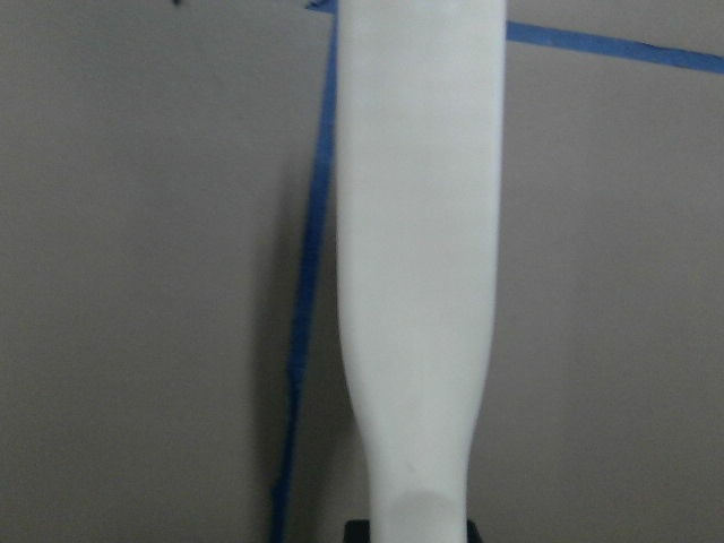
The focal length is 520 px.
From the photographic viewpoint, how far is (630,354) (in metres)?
0.295

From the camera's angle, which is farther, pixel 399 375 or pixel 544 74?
pixel 544 74

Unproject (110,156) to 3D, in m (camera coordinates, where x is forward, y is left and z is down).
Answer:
(0.264, 0.128, -0.057)

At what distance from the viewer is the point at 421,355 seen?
12.2 centimetres

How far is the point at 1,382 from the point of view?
0.866 feet

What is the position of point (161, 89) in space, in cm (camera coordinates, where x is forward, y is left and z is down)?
(26.4, 10.2, -9.1)

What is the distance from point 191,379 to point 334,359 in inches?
2.94

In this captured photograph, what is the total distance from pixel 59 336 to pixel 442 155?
0.763ft

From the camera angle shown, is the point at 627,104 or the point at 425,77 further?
the point at 627,104

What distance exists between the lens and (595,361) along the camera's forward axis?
293 mm

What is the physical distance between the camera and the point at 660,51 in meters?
0.285

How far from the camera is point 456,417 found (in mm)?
124

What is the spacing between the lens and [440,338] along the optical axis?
123mm

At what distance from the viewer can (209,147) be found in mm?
268

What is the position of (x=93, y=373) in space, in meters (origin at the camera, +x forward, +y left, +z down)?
(0.268, 0.139, 0.053)

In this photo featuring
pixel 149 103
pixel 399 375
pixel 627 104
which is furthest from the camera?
pixel 627 104

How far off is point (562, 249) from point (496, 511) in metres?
0.150

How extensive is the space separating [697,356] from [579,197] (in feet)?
0.382

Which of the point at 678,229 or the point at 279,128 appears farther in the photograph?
the point at 678,229

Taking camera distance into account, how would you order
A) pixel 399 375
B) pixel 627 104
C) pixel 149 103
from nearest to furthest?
pixel 399 375 < pixel 149 103 < pixel 627 104

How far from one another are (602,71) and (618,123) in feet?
0.096

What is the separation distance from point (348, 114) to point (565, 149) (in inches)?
7.77

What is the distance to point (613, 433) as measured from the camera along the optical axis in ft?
0.972
